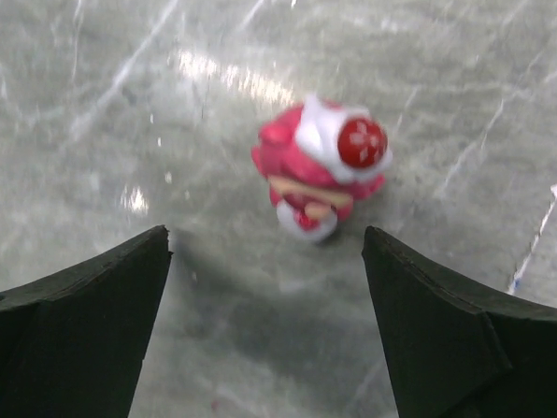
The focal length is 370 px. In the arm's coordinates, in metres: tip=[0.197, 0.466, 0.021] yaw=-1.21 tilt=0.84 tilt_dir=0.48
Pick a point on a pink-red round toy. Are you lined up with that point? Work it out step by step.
Pink-red round toy: pixel (323, 155)
Going straight down, the gripper lands at: (267, 234)
Gap right in the image ≈ 0.025 m
Gap up in the image ≈ 0.029 m
Image right, in the arm's axes = (cos(yaw), sin(yaw)) = (cos(-1.21), sin(-1.21)) = (0.353, -0.936)
Image up, in the arm's axes = (-sin(yaw), cos(yaw)) = (0.936, 0.353)
Move = gap right × image right + gap up × image up = 0.025 × (0.353, -0.936) + 0.029 × (0.936, 0.353) = (0.036, -0.013) m
Goal = tip + move = (0.197, 0.466) + (0.036, -0.013) = (0.233, 0.453) m
Length of the move = √(0.036² + (-0.013)²) = 0.038 m
Lined up (within 0.02 m)? 0.038 ≥ 0.02, so no
